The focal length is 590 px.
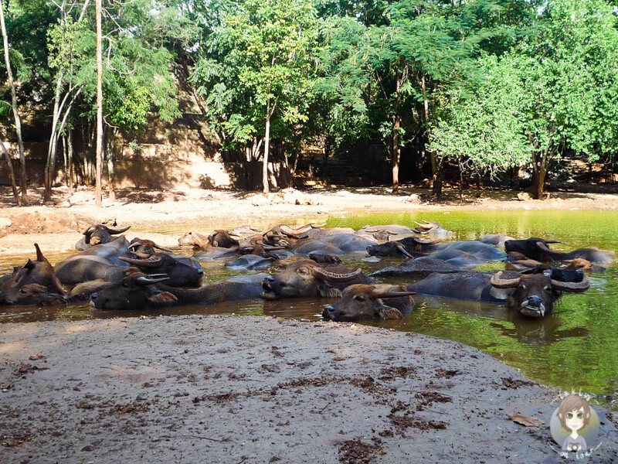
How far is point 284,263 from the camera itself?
11984 mm

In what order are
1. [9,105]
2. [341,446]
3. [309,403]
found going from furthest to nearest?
[9,105] → [309,403] → [341,446]

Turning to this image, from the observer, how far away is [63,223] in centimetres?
1680

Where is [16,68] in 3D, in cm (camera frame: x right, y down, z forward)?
(-1219, -681, 2459)

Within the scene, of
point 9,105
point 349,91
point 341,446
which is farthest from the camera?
point 349,91

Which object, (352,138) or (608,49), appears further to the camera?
(352,138)

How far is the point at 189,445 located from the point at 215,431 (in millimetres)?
243

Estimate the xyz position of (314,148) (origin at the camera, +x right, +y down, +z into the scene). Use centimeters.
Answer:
(38, -625, 4444)

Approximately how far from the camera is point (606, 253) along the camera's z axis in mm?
11844

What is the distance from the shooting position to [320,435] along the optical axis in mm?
3885

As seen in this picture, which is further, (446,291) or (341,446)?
(446,291)

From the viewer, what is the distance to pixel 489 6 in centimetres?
2805

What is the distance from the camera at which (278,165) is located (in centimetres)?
3812

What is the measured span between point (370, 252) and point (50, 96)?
23143 mm

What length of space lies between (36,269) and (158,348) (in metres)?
4.09

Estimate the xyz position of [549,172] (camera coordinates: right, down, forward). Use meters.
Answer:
(15.76, -3.92, 38.66)

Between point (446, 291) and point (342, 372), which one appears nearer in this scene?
point (342, 372)

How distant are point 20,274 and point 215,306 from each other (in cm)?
308

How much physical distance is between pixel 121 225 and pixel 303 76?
14.5 m

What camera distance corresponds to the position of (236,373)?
201 inches

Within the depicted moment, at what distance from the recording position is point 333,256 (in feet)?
38.1

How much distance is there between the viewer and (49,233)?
53.3ft

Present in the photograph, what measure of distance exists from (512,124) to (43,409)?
25.1 meters
